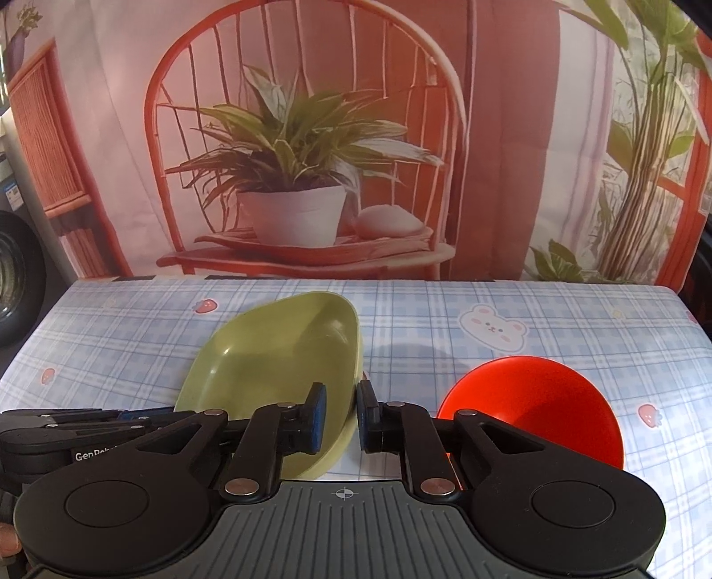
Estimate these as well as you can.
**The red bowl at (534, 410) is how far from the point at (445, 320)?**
12.9 cm

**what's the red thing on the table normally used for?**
Holding food

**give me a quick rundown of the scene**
A black gripper is over a table with a blue and white checked cloth, with a green bowl tipped up by its fingers and a red bowl to the right. Behind the table is a printed backdrop showing a potted plant on a chair.

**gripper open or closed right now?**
It's partly open, with a small gap between the fingers.

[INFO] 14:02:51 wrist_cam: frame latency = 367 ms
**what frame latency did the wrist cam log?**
The logged frame latency was 367 ms.

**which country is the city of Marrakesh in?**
Marrakesh is in Morocco.

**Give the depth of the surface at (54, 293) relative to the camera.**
101.4 cm

